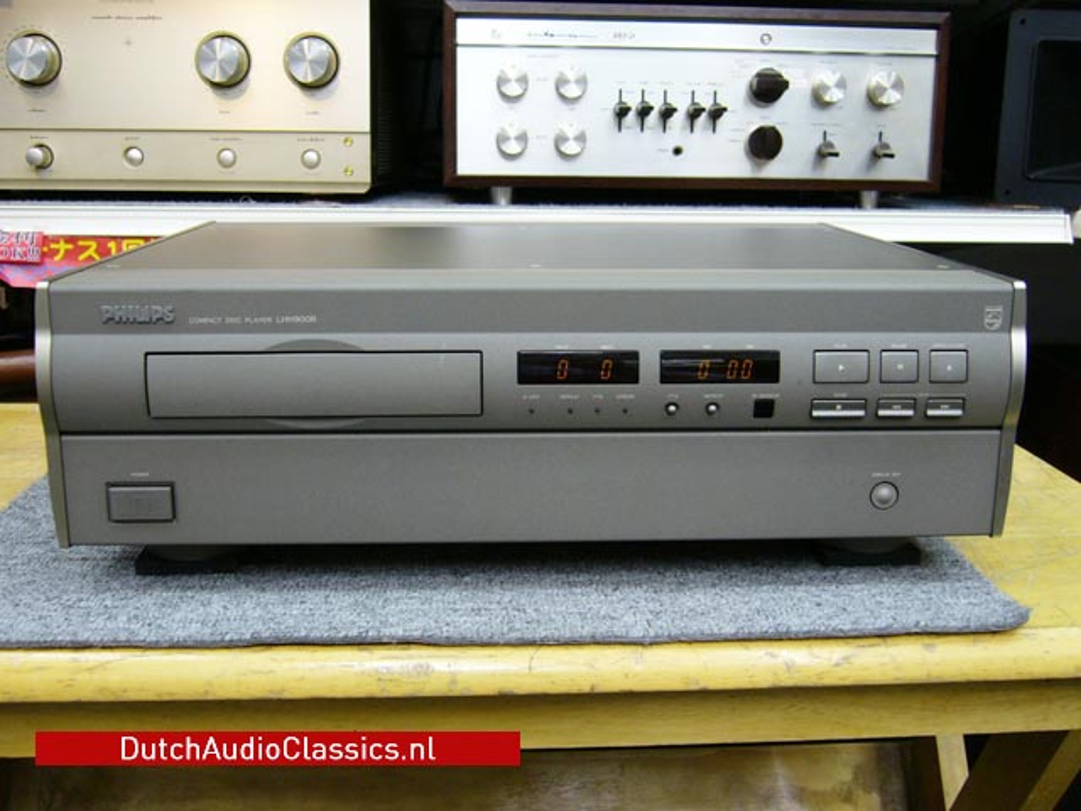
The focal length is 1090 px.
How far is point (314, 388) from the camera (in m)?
0.512
